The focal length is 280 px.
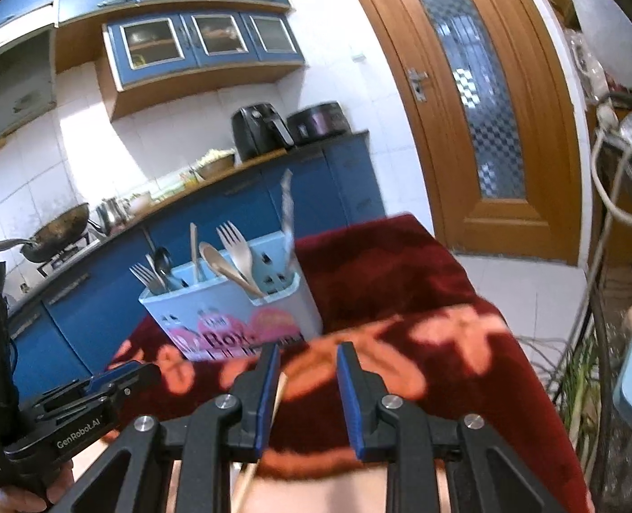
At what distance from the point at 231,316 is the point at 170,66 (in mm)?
1156

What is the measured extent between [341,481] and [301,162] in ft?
3.697

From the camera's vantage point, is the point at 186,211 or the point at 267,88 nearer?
the point at 186,211

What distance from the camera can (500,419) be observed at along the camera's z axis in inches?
5.11

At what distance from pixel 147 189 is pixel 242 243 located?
3.651 feet

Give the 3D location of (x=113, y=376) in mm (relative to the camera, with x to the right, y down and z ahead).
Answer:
(-166, 94, 164)

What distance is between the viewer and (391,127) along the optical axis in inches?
52.64

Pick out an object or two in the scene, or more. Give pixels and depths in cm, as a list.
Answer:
- wooden spoon (224, 266): 27.8 cm

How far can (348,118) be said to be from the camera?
1459mm

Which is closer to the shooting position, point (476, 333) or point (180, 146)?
point (476, 333)

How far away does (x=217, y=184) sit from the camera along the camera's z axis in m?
0.848

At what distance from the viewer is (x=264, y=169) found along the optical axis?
98.3 centimetres

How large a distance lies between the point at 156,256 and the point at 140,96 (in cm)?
104.7

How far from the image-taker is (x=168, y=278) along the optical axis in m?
0.325

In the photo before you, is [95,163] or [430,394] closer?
[430,394]

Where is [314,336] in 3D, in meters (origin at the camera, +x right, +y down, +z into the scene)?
(-0.001, 0.087, 0.295)

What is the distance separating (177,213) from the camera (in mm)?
755

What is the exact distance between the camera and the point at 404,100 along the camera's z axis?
3.937 feet
